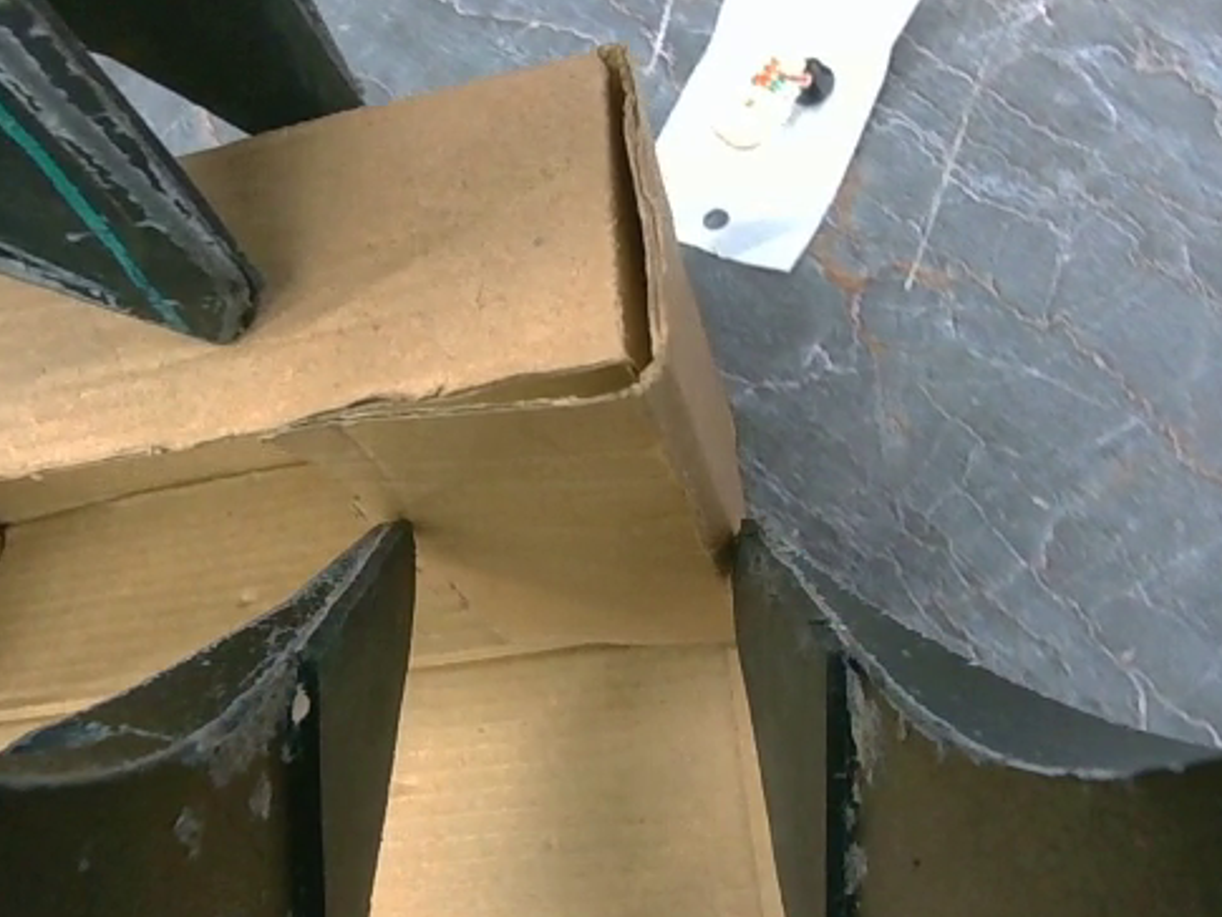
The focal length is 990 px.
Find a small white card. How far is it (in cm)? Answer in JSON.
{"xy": [749, 202], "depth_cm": 22.1}
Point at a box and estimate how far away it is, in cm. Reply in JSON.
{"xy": [94, 542], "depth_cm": 21.7}
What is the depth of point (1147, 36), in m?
0.214
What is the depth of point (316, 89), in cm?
14.0
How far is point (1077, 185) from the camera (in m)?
0.204
